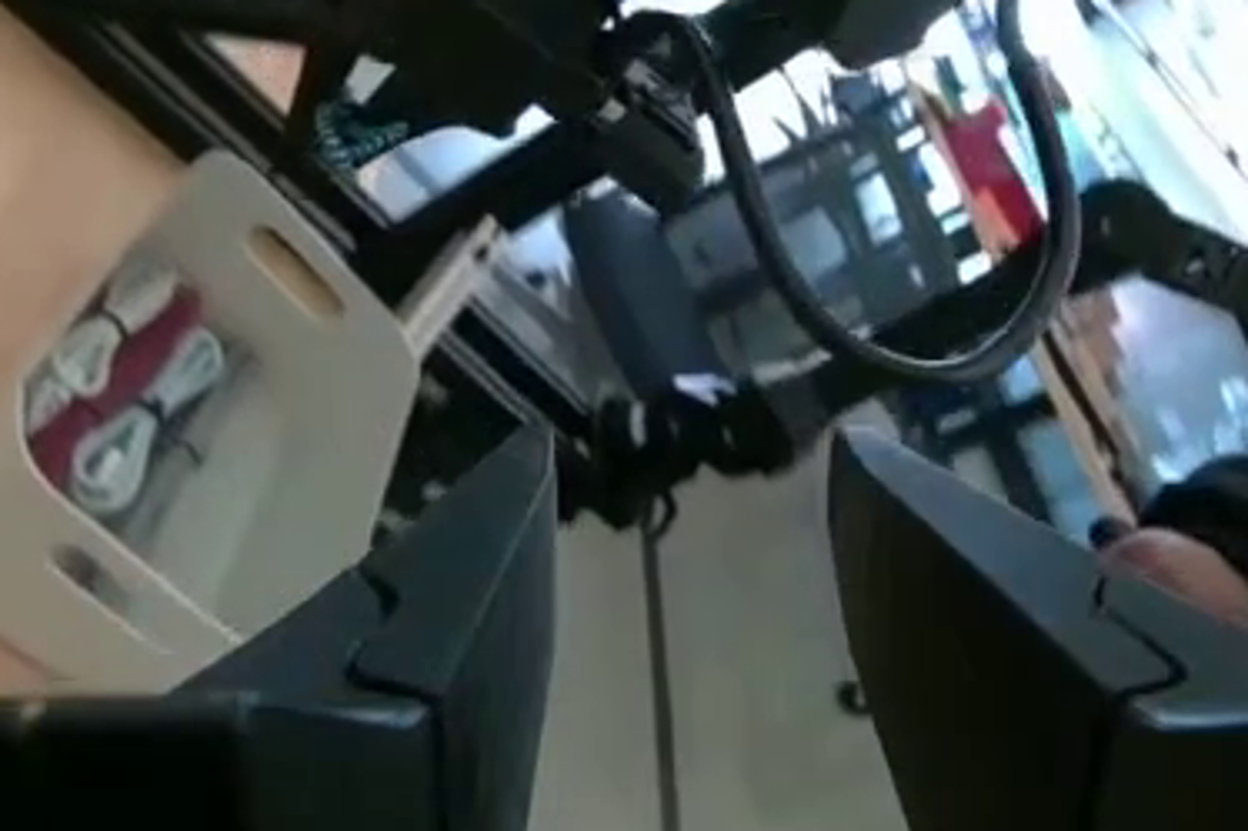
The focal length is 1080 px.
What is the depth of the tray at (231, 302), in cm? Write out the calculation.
Physical span: about 21.0 cm
Edge pixels: (18, 645), (354, 274)
Span in pixels = sqrt((354 - 18)^2 + (645 - 274)^2) = 501 px
Depth = focal length * physical span / span in pixels = 1080 * 21.0 / 501 = 45.3 cm
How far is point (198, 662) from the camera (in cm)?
36.2
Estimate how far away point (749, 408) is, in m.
0.727
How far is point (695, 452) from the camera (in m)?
0.745
